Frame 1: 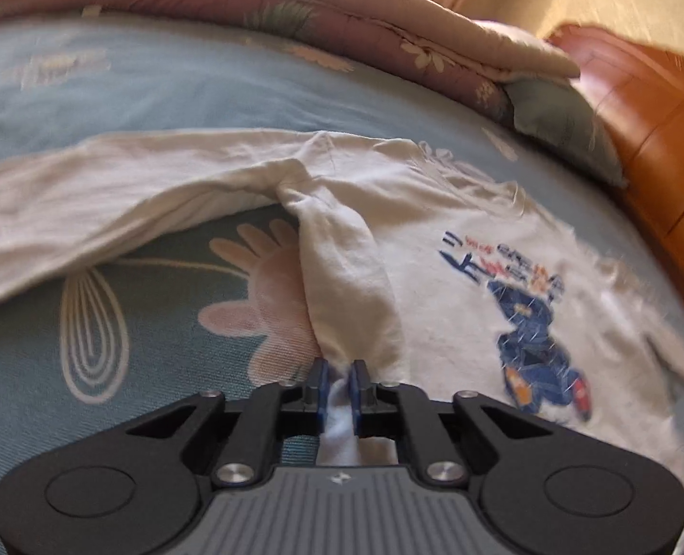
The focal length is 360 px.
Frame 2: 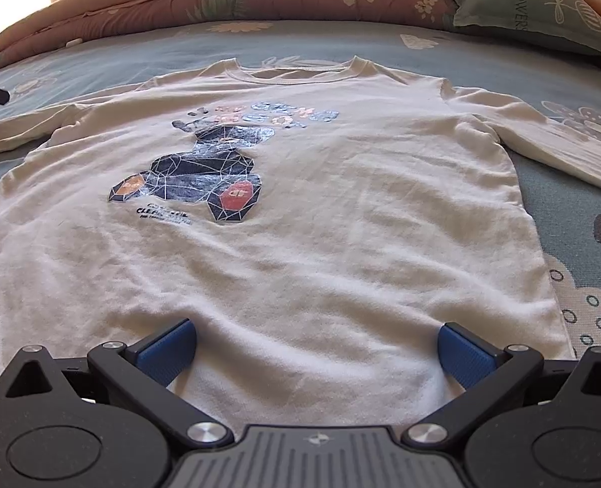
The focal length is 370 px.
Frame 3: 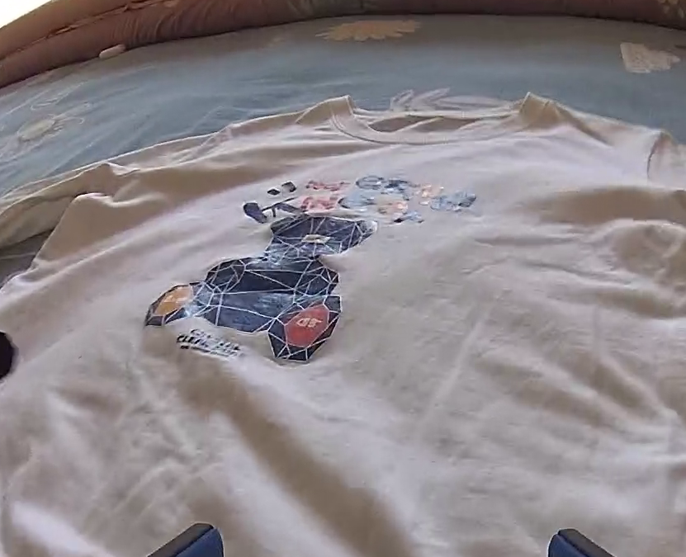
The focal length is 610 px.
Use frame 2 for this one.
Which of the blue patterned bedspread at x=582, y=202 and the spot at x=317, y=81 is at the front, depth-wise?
The blue patterned bedspread at x=582, y=202

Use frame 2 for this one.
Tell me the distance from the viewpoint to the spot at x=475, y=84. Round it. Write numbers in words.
Forty-one centimetres

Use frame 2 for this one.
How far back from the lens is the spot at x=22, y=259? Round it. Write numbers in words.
Eighteen centimetres

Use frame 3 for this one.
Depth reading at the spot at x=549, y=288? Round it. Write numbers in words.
Twenty-seven centimetres

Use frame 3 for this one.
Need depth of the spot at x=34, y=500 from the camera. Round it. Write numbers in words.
Twenty-two centimetres

